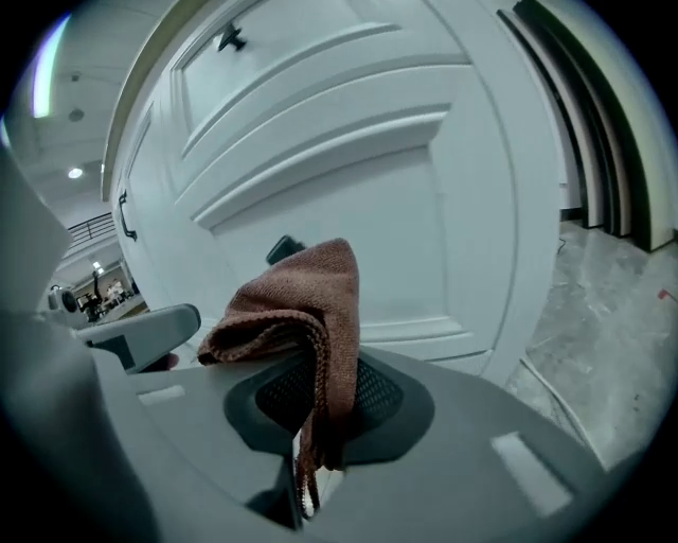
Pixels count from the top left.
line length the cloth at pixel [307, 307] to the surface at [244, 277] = 0.105 m.
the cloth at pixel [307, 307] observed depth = 0.080 m.
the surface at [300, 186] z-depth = 0.100 m.
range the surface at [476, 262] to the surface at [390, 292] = 0.063 m.
